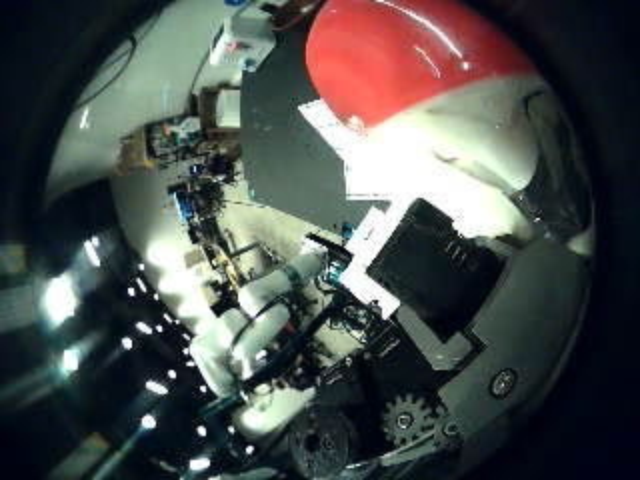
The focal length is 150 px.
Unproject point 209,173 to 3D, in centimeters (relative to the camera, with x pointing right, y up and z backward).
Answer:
(-235.8, 139.1, -271.0)

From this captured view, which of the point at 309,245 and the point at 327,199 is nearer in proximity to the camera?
the point at 327,199

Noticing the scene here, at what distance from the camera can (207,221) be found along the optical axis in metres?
4.238

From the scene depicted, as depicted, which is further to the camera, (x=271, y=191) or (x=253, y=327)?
(x=271, y=191)

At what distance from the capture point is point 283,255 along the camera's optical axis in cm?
231.6

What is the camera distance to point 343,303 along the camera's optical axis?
69.2 centimetres

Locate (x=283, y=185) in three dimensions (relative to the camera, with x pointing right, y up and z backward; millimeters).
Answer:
(-113, 170, -476)

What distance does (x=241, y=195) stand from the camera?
2654mm

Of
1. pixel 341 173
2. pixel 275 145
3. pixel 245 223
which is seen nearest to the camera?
pixel 341 173

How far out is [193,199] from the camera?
3.281 meters

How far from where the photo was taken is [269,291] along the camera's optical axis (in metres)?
0.427

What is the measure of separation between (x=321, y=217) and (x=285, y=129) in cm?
28.4

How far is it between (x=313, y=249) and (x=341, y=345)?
8.346 feet

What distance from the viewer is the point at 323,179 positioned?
1.200 ft

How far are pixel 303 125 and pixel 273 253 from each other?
2293mm

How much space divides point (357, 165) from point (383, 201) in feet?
0.287

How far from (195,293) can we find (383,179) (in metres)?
6.698

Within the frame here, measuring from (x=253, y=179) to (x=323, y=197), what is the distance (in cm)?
38.5

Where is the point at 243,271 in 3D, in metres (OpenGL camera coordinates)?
(-2.251, -1.033, -4.267)

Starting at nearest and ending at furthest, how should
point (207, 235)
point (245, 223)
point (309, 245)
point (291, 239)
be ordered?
point (309, 245)
point (291, 239)
point (245, 223)
point (207, 235)

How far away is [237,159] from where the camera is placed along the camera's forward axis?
167.3 cm

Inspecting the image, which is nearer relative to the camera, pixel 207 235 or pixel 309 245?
pixel 309 245

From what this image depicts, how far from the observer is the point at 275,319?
14.37 inches
